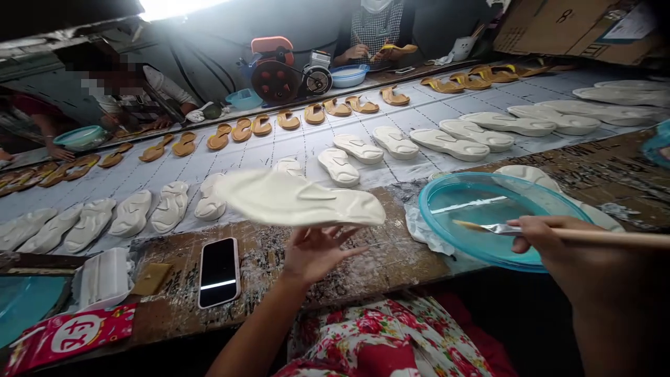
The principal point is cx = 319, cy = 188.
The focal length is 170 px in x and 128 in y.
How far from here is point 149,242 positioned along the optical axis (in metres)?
0.424

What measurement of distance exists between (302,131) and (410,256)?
71.6 cm

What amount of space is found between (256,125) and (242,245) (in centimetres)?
75.3

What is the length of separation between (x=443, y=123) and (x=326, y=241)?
2.263 feet

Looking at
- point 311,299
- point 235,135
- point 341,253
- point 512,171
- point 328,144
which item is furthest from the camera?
point 235,135

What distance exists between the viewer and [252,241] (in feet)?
1.264

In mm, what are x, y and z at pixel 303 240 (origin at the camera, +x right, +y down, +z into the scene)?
(-24, 104, 252)

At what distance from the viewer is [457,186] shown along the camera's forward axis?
1.185ft

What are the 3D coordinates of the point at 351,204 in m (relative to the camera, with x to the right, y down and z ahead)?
(0.048, 0.030, 0.242)

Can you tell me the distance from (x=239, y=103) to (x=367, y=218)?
3.826 ft

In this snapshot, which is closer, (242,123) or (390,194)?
(390,194)

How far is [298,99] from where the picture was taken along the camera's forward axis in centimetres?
94.8

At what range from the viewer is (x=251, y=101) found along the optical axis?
97.5cm

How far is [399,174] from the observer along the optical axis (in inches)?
19.25

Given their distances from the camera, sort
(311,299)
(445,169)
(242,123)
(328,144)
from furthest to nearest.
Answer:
1. (242,123)
2. (328,144)
3. (445,169)
4. (311,299)

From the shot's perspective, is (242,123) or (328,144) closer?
(328,144)

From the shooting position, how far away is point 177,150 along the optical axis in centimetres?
80.5

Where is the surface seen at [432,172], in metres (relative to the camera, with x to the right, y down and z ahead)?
(0.329, -0.064, 0.483)

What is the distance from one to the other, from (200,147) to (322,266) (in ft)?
2.984

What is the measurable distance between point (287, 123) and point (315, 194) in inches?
28.86

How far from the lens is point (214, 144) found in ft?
2.550

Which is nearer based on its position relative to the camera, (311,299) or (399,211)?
(311,299)

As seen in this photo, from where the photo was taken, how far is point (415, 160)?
52.1 centimetres
